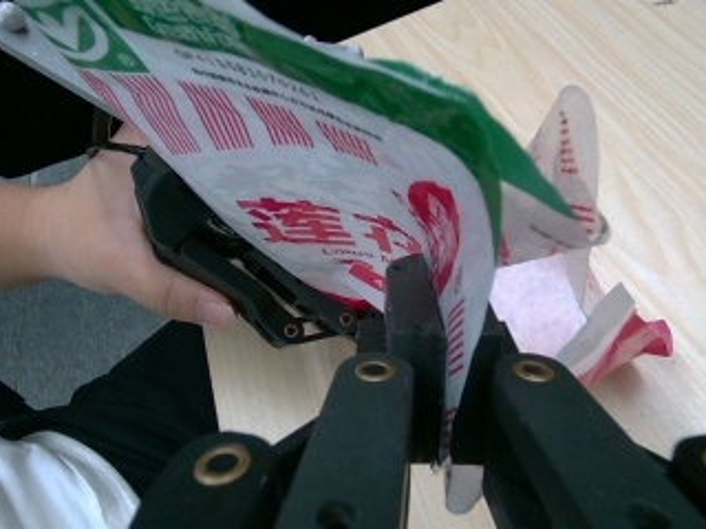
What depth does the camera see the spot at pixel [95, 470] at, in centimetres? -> About 29.1 centimetres
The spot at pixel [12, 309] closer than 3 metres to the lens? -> Yes
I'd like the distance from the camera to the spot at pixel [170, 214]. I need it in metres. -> About 0.171 metres
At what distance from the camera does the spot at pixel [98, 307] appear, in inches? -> About 44.6 inches
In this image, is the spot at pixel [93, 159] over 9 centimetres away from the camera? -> Yes
